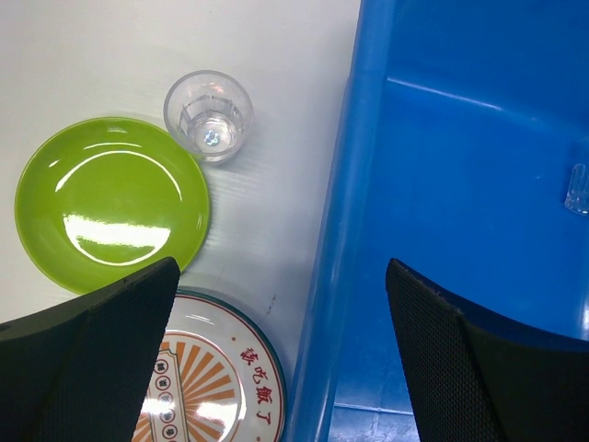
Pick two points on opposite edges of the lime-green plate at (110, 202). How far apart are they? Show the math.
True size ≈ 15.2 cm
Edge pixels: (16, 223), (205, 178)
Size in pixels = √((205 - 16)² + (223 - 178)²) = 194 px
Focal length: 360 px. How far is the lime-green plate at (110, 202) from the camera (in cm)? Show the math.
Depth = focal length · true size / size in pixels = 360 · 15.2 / 194 = 28.2 cm
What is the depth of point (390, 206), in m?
0.354
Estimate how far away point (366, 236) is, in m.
0.348
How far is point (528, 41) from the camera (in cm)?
29.0
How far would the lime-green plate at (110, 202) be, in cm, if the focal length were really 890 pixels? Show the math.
Depth = focal length · true size / size in pixels = 890 · 15.2 / 194 = 69.7 cm
